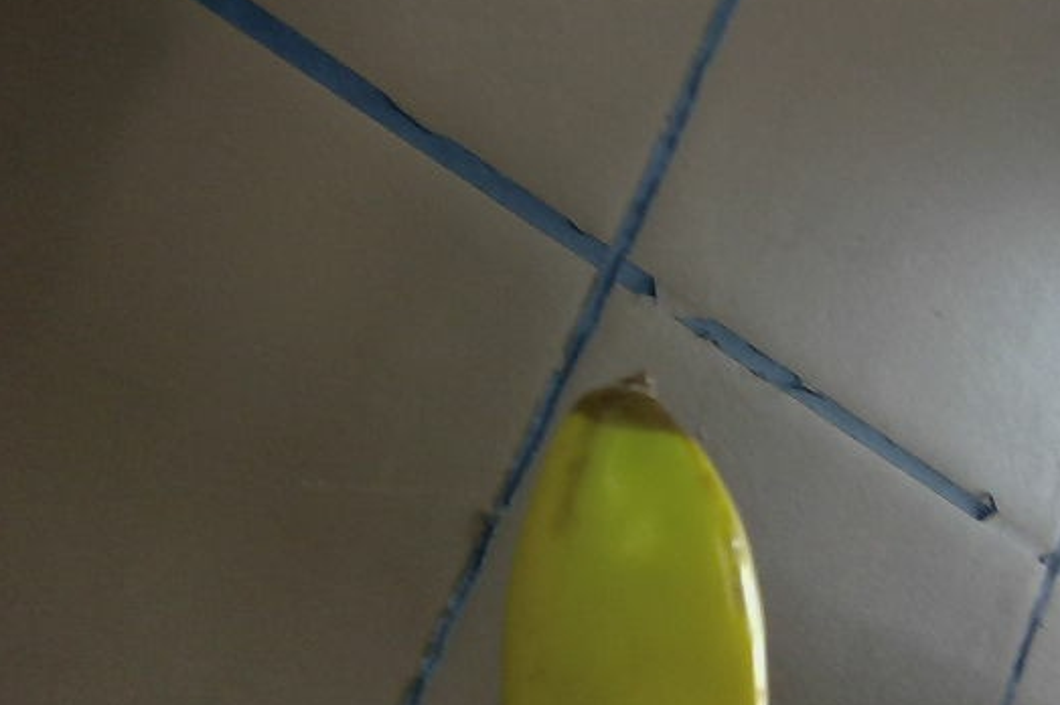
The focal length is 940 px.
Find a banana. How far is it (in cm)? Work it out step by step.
Pixel: (633, 620)
Opposite edges: (513, 562), (750, 562)
Size in the image = 750 - 513 = 237 px
True size: about 4.2 cm
Depth = focal length * true size / size in the image = 940 * 4.2 / 237 = 16.7 cm
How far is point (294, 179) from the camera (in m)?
0.307
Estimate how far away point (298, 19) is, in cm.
30.2
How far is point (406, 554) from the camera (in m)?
0.342
